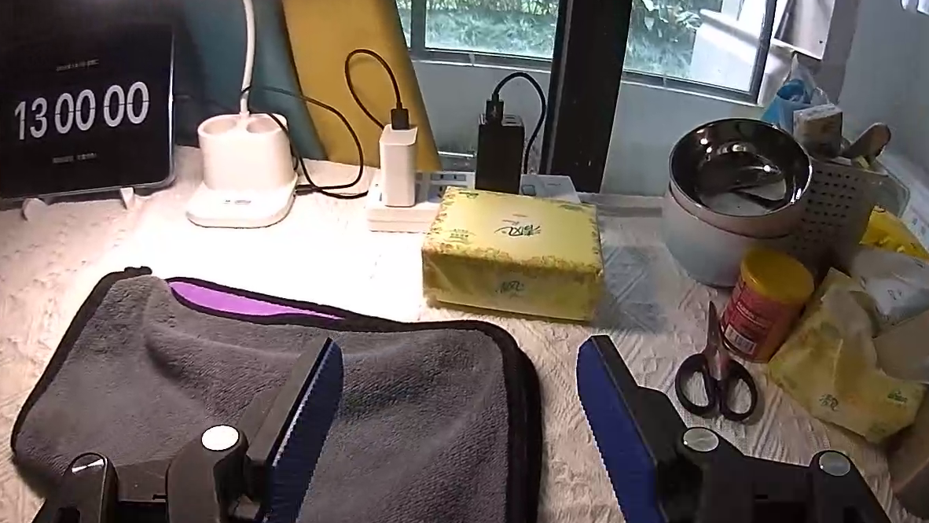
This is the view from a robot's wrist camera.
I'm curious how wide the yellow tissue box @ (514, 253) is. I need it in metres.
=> 0.118 m.
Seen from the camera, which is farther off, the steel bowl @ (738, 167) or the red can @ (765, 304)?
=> The steel bowl.
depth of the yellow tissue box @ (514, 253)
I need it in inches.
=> 12.2 in.
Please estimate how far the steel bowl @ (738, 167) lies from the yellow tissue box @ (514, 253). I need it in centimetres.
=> 20.8 cm.
